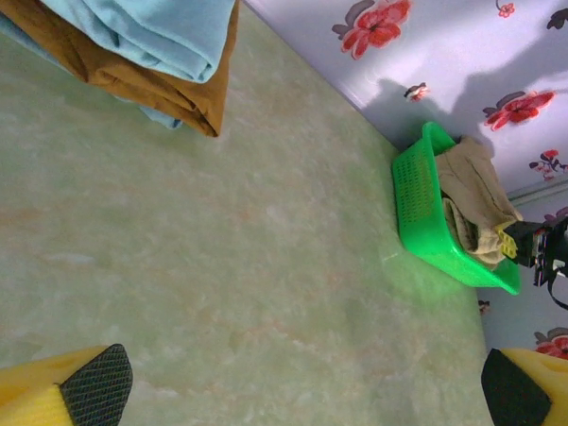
Which half of the picture would contain the part of the light blue cloth at x=161, y=28, left or right, after a flip that keeps the top and bottom edges where they are?

right

To centre the orange garment at x=141, y=91 in a zoomed-in view, which direction should the image itself be dragged, right or left?

right

